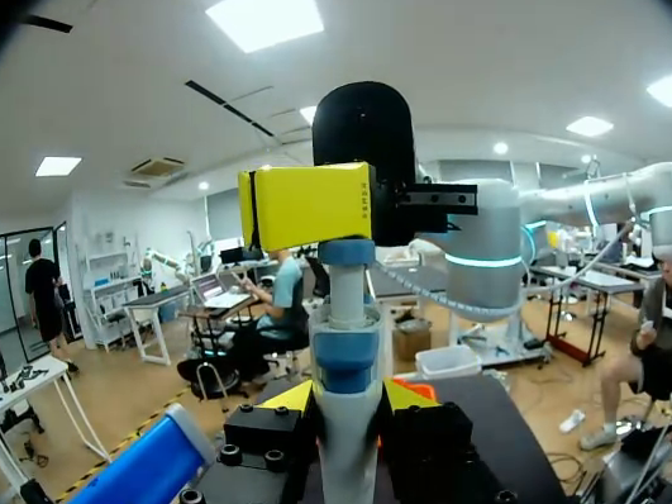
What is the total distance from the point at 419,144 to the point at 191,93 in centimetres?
346.2

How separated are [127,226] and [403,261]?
4.770 meters

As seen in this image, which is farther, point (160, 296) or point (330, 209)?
point (160, 296)

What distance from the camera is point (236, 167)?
4.154m

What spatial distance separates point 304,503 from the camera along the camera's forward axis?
11.90 inches

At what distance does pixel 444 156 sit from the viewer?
4.695 m

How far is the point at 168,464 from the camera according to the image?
166 mm

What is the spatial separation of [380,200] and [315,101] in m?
2.916

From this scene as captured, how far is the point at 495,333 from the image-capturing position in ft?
7.170

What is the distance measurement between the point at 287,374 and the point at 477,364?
1.572 meters

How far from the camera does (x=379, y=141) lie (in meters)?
0.154

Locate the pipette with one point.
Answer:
(346, 384)

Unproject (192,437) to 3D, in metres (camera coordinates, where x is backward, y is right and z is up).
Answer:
(-0.212, -0.161, -0.197)

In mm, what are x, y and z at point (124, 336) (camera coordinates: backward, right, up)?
(-3194, -3444, -1231)

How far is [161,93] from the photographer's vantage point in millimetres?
1652

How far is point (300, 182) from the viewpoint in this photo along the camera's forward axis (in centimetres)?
7.1

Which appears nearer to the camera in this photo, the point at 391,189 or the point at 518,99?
the point at 391,189

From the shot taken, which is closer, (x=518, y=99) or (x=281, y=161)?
(x=518, y=99)
